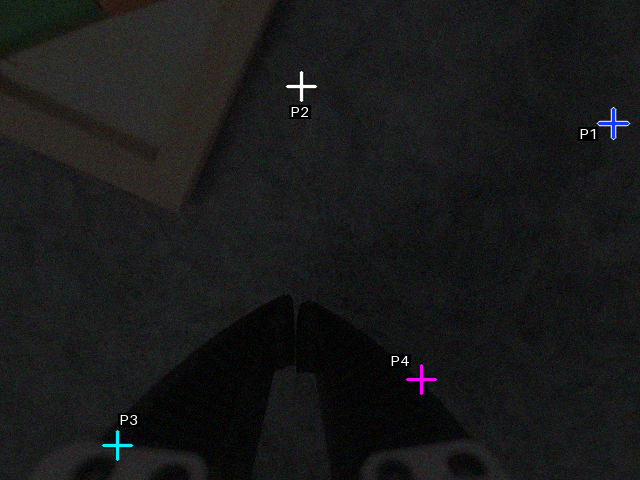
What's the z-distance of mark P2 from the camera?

13 cm

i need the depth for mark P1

14 cm

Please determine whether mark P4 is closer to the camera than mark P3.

nope

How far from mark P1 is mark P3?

16 cm

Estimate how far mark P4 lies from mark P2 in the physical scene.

10 cm

